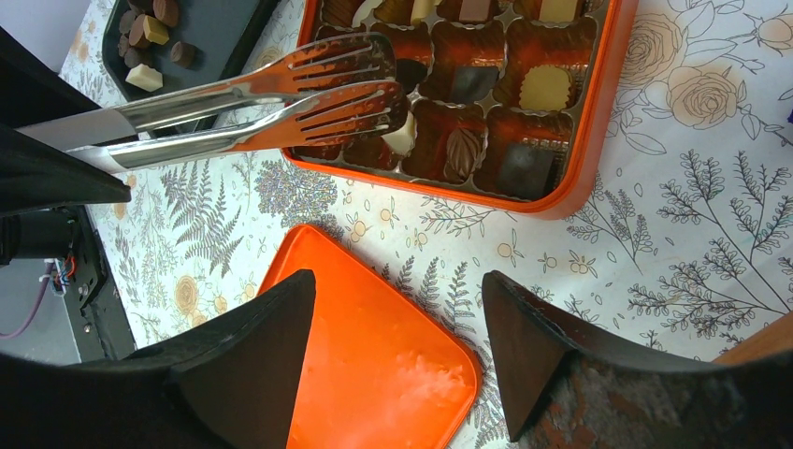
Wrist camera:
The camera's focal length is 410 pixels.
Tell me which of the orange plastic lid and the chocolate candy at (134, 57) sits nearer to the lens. The orange plastic lid
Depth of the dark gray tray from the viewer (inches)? Roughly 15.5 inches
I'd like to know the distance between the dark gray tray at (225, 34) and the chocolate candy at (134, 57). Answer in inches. Roughly 5.7 inches
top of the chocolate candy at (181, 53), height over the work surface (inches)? Roughly 0.6 inches
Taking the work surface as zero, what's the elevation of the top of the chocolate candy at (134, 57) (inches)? Roughly 0.8 inches
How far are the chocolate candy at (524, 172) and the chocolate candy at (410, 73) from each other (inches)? Roughly 3.8 inches
